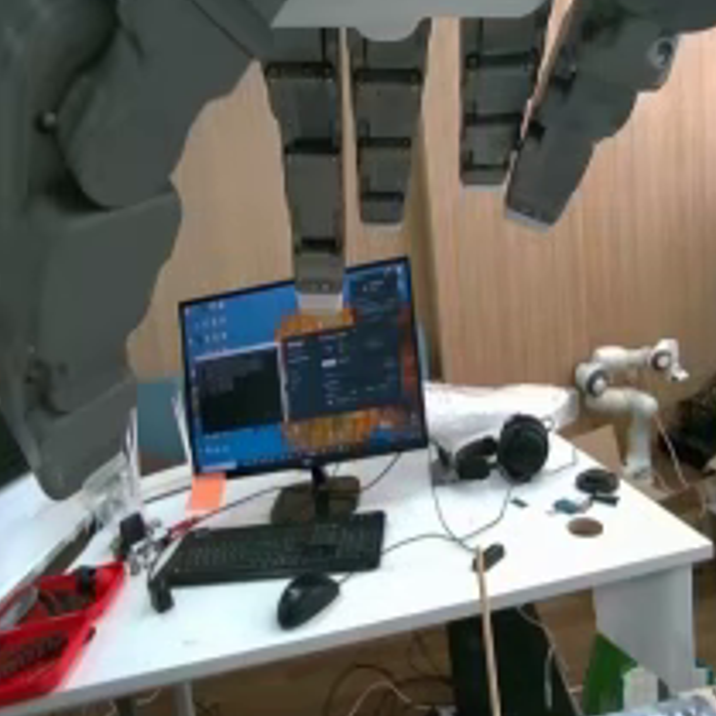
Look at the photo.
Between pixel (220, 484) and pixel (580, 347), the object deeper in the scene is pixel (580, 347).
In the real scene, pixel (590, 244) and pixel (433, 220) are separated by 0.92 m, point to point.
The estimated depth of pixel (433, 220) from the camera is 2.54 m.
